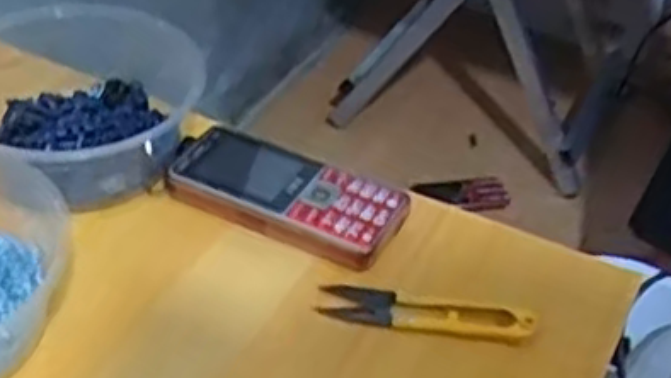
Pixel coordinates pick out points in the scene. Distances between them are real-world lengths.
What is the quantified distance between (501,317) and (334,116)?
40.95 inches

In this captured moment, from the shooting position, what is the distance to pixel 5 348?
17.48 inches

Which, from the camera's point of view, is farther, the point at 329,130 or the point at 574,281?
the point at 329,130

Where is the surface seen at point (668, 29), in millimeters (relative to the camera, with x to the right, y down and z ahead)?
(522, -249, 1596)

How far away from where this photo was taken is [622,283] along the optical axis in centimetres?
53.0

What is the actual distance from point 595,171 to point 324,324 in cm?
129.8

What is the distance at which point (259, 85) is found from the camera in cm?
151.2

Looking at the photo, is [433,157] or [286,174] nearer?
[286,174]

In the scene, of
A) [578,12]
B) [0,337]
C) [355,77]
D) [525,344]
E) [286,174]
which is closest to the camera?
[0,337]

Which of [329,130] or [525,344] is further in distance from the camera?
[329,130]

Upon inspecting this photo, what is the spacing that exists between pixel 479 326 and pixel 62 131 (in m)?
0.266

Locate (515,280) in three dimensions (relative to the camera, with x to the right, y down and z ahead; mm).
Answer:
(92, 47, 516)

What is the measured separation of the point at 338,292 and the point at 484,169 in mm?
1057

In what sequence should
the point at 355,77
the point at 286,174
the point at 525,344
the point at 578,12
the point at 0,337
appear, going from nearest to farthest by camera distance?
the point at 0,337, the point at 525,344, the point at 286,174, the point at 355,77, the point at 578,12

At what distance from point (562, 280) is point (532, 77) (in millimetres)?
919

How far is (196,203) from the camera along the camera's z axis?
54.8cm

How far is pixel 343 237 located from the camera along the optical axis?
0.521 m

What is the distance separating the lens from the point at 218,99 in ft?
4.750

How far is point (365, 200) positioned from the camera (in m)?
0.543

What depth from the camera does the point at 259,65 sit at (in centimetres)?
149.9

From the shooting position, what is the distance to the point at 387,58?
56.84 inches

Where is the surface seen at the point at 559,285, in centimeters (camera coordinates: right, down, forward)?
(11.6, 5.0, 52.1)

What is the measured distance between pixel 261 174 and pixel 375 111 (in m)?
0.992
